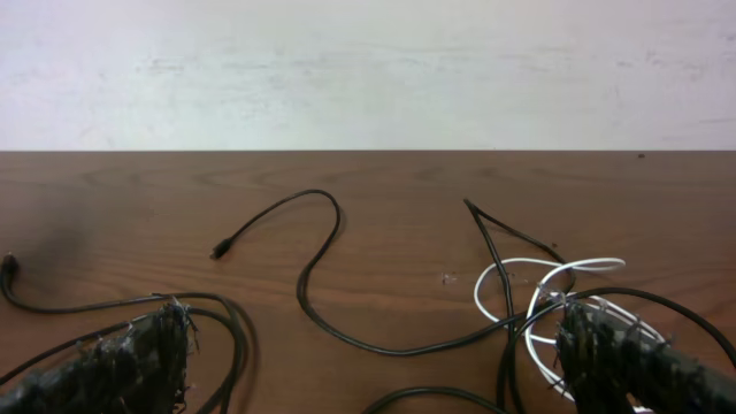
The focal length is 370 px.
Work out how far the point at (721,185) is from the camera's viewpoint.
I'd estimate 467 mm.
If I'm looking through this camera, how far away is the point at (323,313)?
321 mm from the camera.
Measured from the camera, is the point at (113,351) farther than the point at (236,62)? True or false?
False
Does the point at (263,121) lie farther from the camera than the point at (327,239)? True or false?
True
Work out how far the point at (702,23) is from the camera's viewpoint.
The camera is 476 mm from the point at (702,23).
